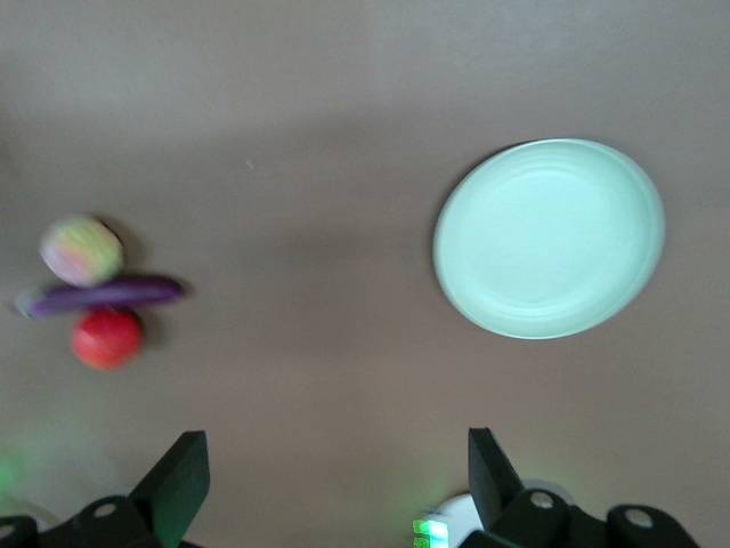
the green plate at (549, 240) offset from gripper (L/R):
right by 0.212 metres
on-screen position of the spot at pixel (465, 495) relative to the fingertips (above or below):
below
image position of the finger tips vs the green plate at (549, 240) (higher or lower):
lower
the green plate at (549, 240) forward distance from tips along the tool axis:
0.325 metres
